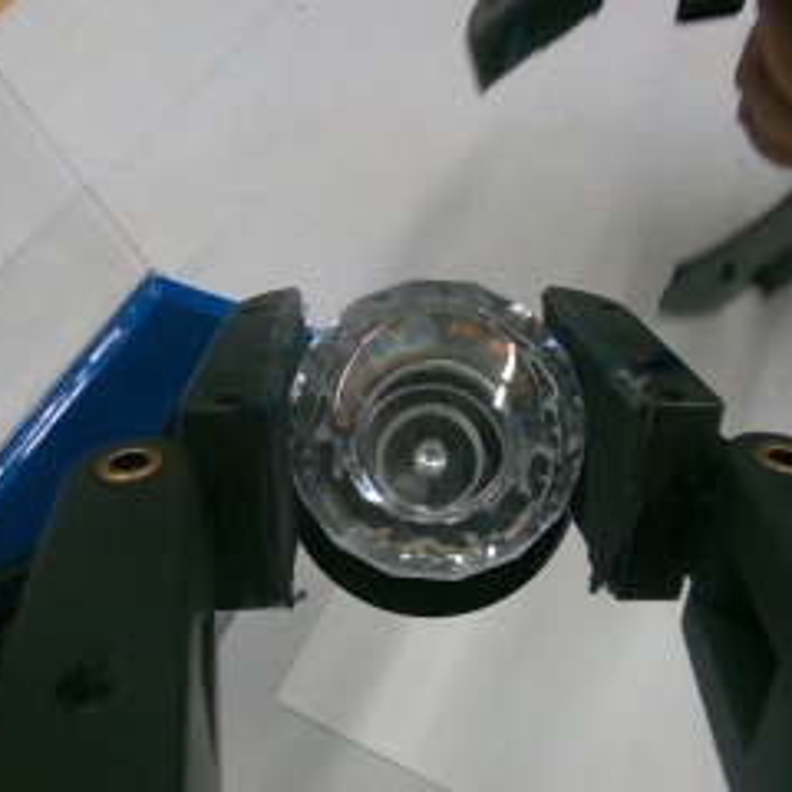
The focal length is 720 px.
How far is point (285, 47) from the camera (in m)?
0.38
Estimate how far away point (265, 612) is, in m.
0.21
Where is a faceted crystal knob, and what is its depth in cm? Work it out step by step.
Pixel: (437, 414)
Endpoints: (437, 282), (437, 579)
Span in the image = 579 - 282 = 297 px
Physical span ≈ 3.9 cm
Distance = focal length · physical span / span in the image = 720 · 3.9 / 297 = 9.5 cm
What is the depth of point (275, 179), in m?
0.32
